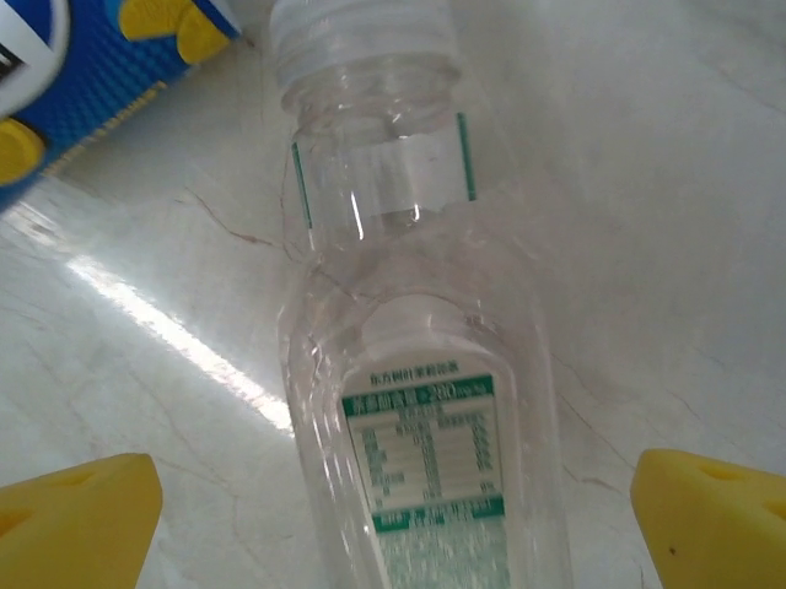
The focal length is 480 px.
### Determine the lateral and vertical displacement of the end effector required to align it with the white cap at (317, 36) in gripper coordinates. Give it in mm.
Left by 16 millimeters, up by 77 millimeters

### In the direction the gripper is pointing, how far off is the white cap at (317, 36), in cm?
About 4.1 centimeters

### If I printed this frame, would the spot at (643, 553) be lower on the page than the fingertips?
Yes

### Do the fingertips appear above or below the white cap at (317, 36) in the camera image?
Below

